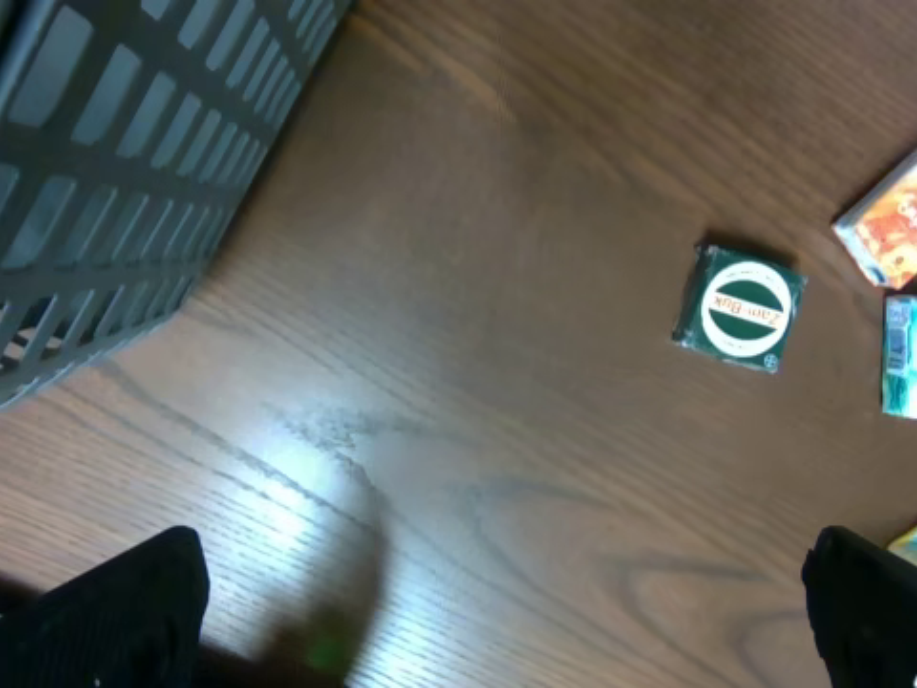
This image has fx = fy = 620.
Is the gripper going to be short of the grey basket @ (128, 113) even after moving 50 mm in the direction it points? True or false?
true
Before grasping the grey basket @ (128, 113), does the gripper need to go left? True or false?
true
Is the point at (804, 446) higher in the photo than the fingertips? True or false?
true
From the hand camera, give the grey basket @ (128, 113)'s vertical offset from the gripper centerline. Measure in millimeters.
up: 55
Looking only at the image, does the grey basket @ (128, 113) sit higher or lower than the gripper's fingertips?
higher
